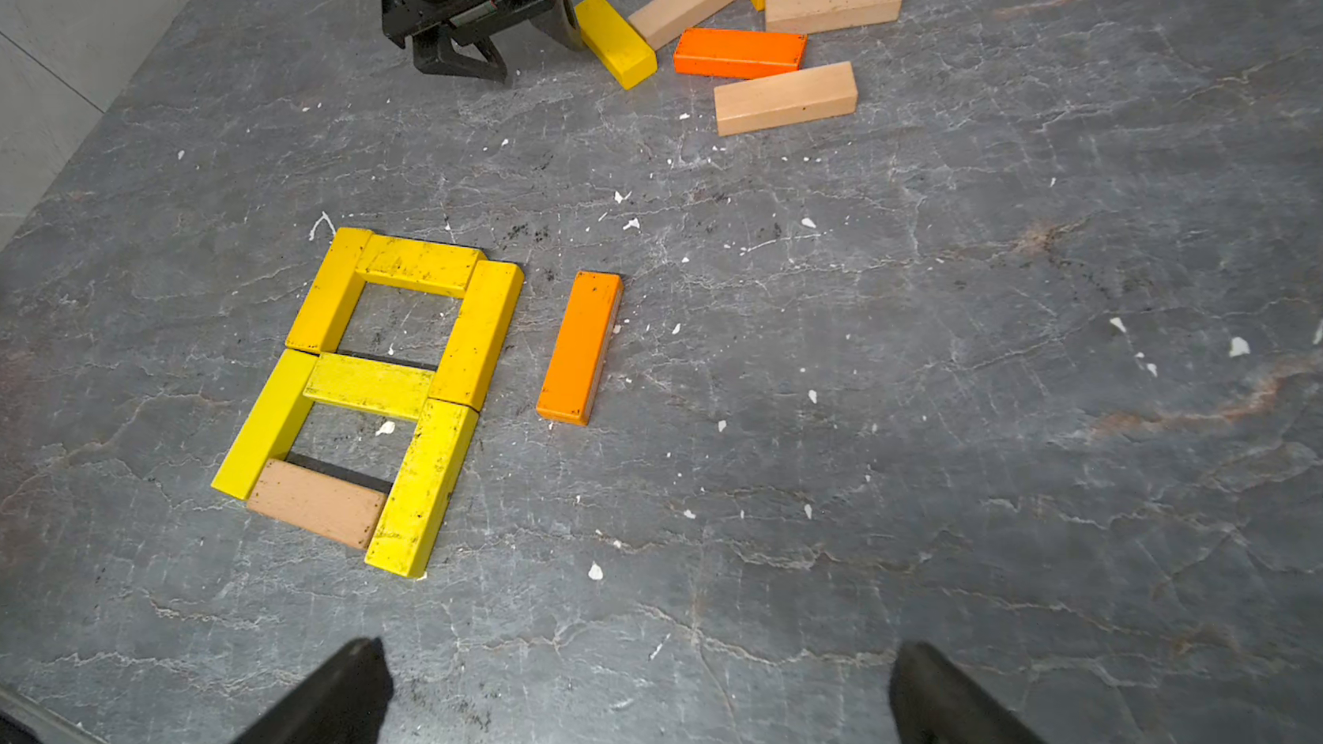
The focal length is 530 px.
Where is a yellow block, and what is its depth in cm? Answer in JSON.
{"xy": [402, 541], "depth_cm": 28.4}
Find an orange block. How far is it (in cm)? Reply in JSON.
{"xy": [566, 399], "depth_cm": 29.7}
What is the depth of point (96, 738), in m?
0.292
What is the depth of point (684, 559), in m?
0.266
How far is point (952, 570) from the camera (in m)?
0.242
